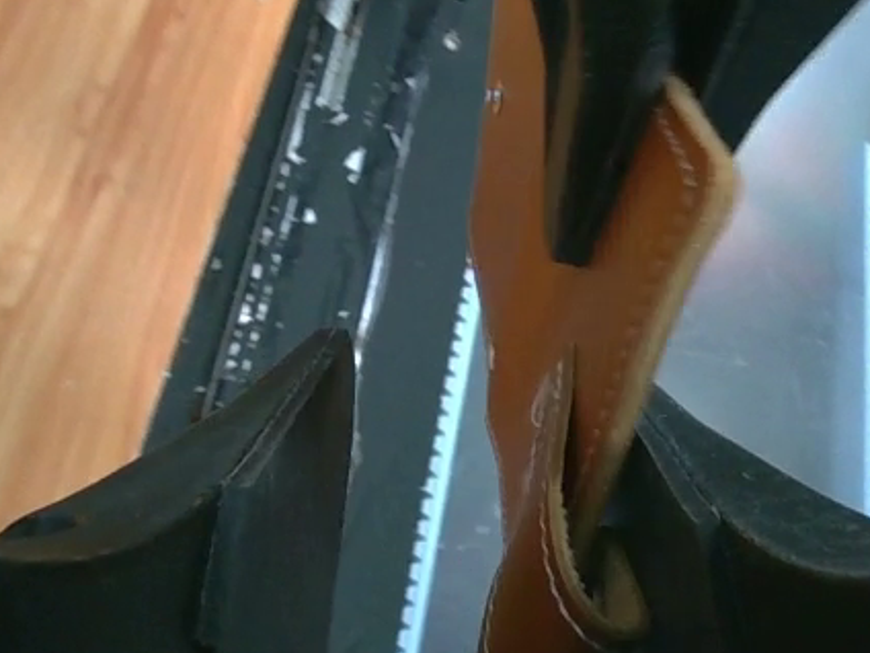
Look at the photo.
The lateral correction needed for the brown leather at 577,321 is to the right.
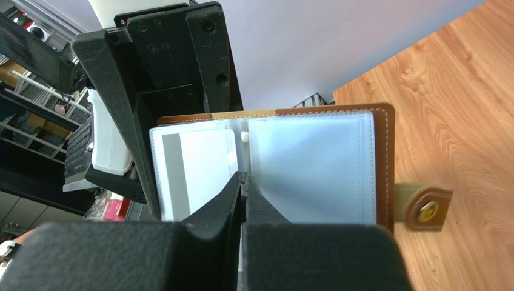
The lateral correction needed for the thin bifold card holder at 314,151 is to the right.
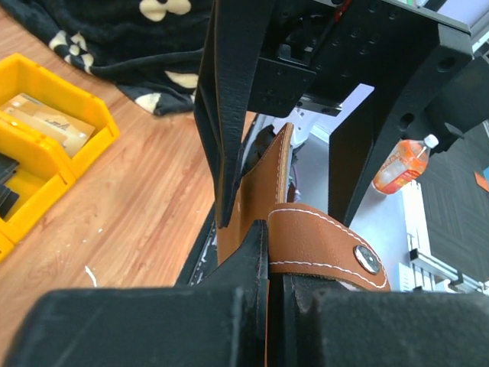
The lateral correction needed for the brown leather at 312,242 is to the right.
